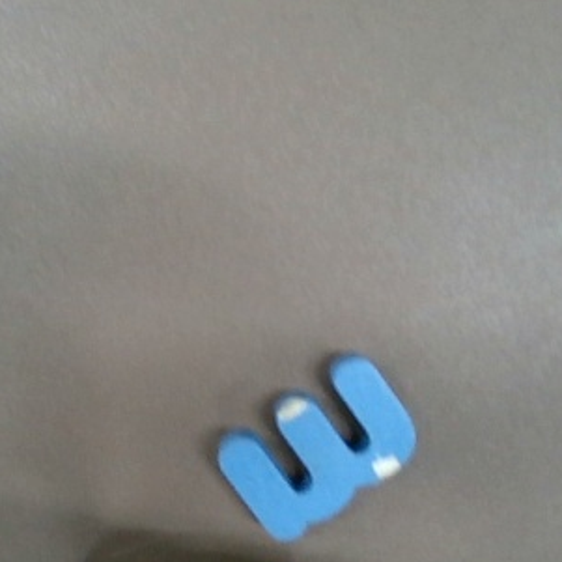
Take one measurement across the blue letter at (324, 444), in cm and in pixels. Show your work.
True span: about 3.6 cm
Edges: (242, 501), (397, 396)
Span in pixels = sqrt((397 - 242)^2 + (501 - 396)^2) = 187 px
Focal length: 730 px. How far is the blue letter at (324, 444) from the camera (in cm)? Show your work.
Depth = focal length * true span / span in pixels = 730 * 3.6 / 187 = 14.1 cm
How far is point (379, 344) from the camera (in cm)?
14.4
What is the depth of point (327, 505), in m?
0.142
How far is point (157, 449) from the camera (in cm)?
14.9
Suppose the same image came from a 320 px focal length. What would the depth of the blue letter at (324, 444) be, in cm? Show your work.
Depth = focal length * true span / span in pixels = 320 * 3.6 / 187 = 6.2 cm
